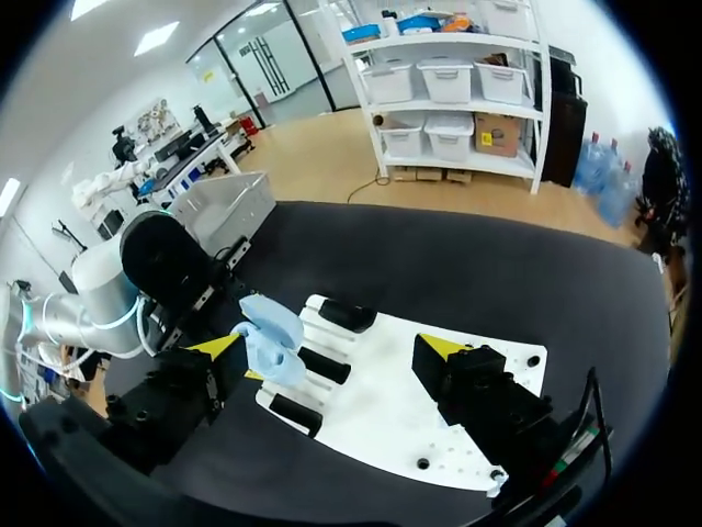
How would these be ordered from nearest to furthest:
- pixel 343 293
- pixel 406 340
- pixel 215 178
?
pixel 406 340
pixel 343 293
pixel 215 178

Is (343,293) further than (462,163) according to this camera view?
No

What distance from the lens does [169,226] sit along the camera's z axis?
0.509 feet

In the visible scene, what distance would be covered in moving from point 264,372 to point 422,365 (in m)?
0.085

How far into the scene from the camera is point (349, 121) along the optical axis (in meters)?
2.665

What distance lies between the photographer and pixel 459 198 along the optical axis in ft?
4.312

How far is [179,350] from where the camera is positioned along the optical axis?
0.070 m

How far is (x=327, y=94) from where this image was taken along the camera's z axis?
9.734ft

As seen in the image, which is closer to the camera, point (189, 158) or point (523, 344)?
point (523, 344)

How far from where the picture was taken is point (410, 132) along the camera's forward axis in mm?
1284

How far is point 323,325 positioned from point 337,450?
14.7 centimetres

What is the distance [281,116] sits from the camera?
142.31 inches

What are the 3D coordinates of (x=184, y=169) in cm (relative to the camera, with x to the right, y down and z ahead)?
(-112.6, -64.1, 135.7)

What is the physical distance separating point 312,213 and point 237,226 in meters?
0.138

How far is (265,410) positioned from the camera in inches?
8.61

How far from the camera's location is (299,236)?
1.261 ft

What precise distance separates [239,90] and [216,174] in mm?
1889

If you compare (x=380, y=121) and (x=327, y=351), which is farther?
(x=380, y=121)

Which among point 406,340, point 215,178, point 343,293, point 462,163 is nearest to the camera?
point 406,340

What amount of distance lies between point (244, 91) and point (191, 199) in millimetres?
4170

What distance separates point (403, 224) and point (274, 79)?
4.126m

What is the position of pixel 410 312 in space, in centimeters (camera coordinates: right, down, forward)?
(8.2, 6.3, 24.8)

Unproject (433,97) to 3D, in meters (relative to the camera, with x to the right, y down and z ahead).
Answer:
(0.532, -0.881, 0.980)
